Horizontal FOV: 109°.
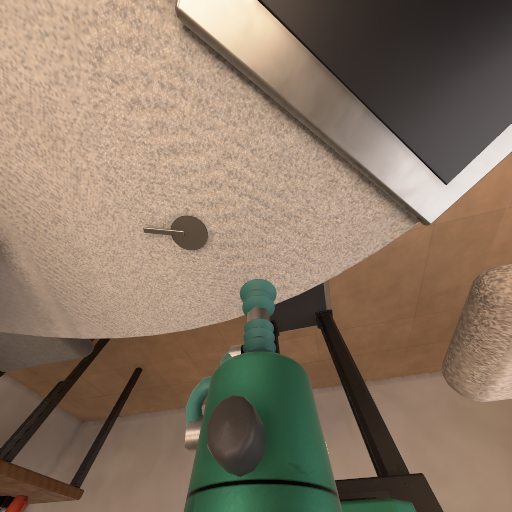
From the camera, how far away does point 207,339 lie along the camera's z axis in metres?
1.590

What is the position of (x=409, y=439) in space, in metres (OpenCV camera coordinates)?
(1.284, 1.535, 1.506)

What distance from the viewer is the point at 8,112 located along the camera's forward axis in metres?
0.223

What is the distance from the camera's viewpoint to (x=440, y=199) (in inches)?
10.31

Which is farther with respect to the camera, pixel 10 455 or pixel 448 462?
pixel 448 462

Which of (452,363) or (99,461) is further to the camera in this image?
(99,461)

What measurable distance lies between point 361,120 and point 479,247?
165.0 centimetres

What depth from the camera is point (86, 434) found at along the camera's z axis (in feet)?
7.193

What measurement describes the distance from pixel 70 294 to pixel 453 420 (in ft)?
8.891

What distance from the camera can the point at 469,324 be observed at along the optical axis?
13.34 inches

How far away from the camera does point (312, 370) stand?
71.74 inches

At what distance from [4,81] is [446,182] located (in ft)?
1.855

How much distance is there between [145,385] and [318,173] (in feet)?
8.506

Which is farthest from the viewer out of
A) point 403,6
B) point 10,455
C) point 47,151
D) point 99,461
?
point 99,461

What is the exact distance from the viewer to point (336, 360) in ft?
2.814

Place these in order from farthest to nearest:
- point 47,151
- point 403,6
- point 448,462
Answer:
point 448,462 → point 47,151 → point 403,6

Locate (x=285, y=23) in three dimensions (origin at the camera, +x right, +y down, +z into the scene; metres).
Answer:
(0.029, -0.230, 0.178)

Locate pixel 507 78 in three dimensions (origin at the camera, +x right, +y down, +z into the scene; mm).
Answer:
(277, -195, 198)

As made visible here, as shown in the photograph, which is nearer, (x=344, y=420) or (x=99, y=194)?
(x=99, y=194)

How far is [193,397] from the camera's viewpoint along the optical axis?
7.2 cm

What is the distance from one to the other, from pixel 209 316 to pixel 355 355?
1872 mm

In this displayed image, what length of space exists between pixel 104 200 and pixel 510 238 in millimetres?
2053

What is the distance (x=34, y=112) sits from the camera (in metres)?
0.223
